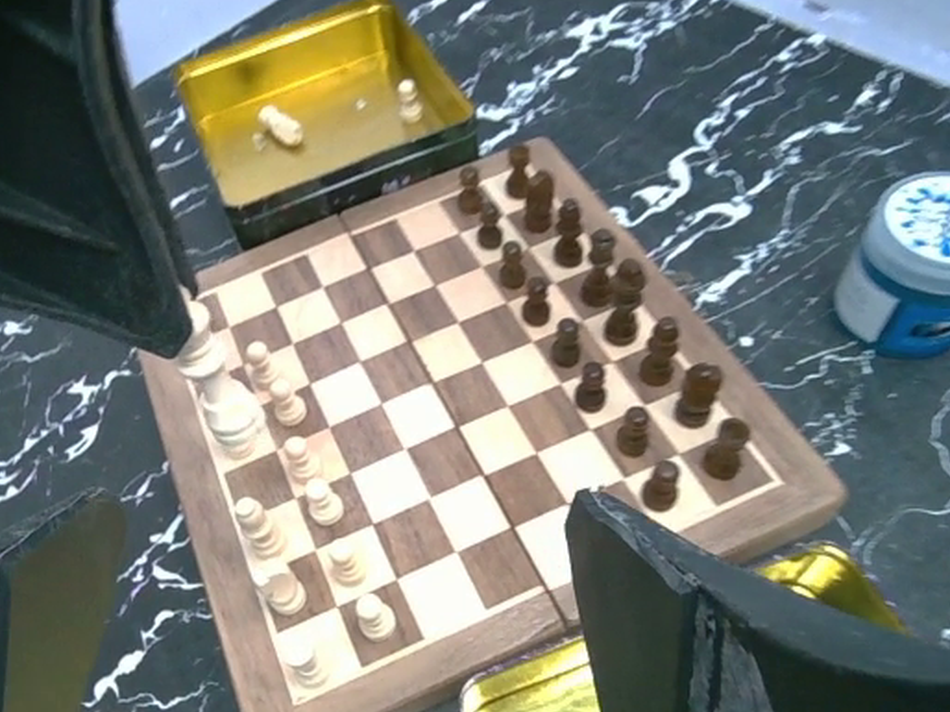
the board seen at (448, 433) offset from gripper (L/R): right 4.3cm
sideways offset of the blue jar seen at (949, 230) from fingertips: right 27.7cm
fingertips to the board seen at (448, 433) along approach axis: 16.9cm
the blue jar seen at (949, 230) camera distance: 37.3cm
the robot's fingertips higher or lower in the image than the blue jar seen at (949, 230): lower
